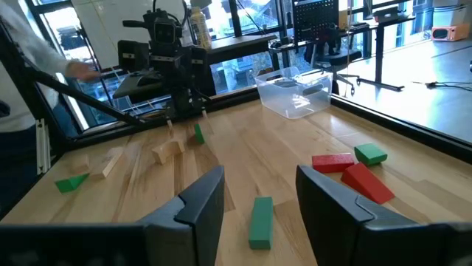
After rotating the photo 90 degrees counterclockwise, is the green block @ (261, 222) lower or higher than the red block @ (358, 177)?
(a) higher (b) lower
b
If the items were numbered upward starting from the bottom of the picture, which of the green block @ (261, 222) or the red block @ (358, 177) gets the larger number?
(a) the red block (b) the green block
a
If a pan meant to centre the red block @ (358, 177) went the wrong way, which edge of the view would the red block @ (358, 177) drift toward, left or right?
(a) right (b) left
a
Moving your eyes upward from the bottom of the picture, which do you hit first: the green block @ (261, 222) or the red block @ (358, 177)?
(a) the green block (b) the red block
a
